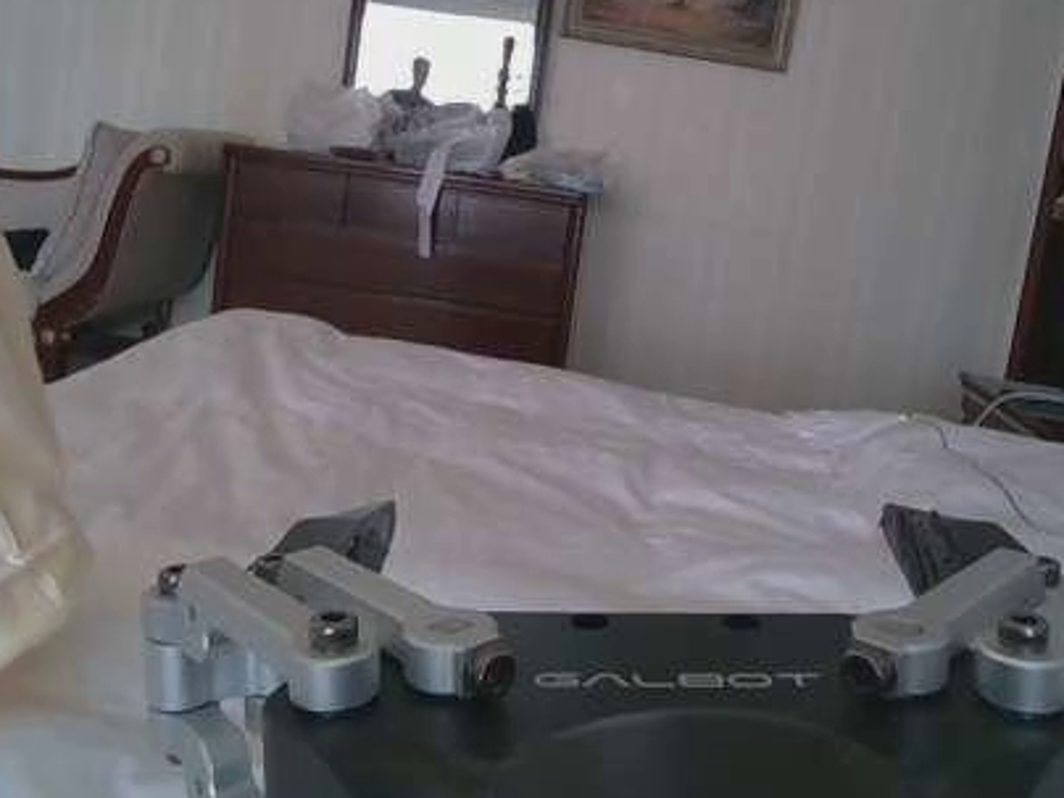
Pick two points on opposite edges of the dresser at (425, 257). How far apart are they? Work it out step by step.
Physical span ≈ 115.2 cm
Edge pixels: (221, 228), (576, 279)
Span in pixels = √((576 - 221)² + (279 - 228)²) = 359 px
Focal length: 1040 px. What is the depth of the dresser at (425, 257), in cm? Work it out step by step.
Distance from the camera = focal length · physical span / span in pixels = 1040 · 115.2 / 359 = 333.7 cm
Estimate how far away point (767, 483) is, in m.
1.339
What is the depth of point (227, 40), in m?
3.742
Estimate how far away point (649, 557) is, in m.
1.026
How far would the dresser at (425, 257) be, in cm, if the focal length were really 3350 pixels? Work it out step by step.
Distance from the camera = focal length · physical span / span in pixels = 3350 · 115.2 / 359 = 1075.0 cm
